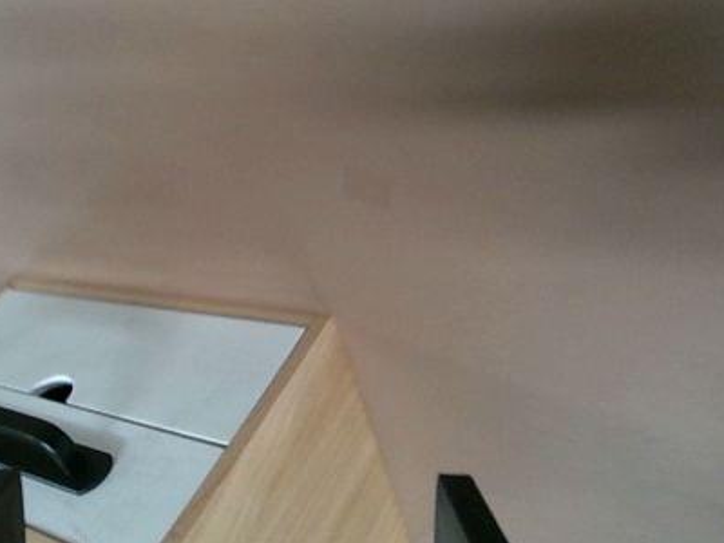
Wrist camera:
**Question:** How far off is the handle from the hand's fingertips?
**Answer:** 31 cm

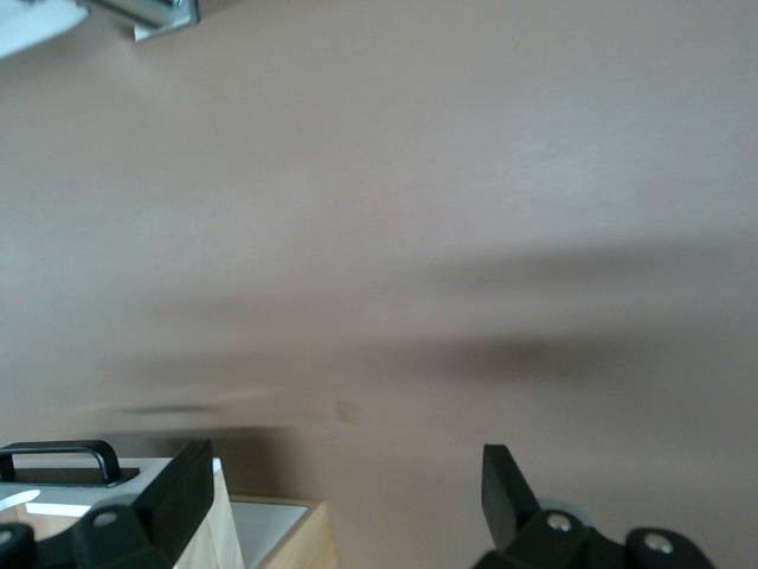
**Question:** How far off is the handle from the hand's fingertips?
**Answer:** 33 cm

